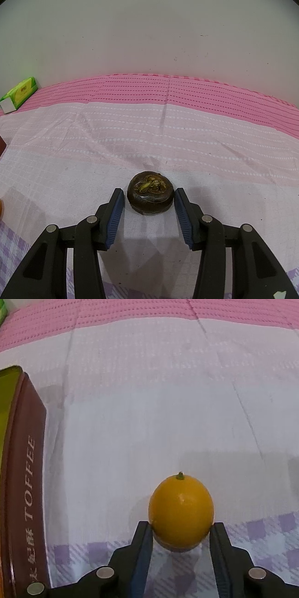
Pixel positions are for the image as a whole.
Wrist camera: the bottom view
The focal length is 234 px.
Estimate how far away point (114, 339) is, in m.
0.218
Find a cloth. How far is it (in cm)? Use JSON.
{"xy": [159, 400], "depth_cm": 18.3}
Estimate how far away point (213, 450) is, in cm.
16.8
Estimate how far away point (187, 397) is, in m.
0.188
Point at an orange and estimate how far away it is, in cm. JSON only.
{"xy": [179, 511], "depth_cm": 10.6}
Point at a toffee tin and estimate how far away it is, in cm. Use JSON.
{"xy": [20, 476], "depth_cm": 11.5}
